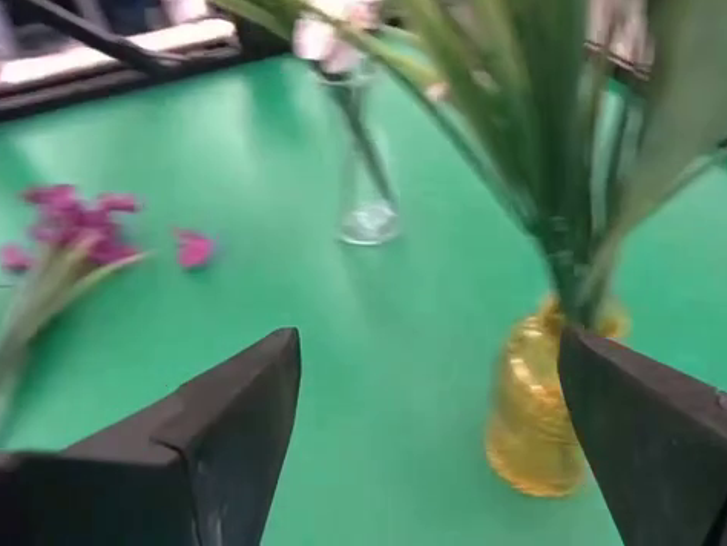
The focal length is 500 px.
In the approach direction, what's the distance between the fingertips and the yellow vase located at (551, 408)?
90 mm.
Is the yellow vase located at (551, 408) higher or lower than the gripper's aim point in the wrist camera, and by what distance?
82 mm down.
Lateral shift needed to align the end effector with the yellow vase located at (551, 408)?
63 mm right.
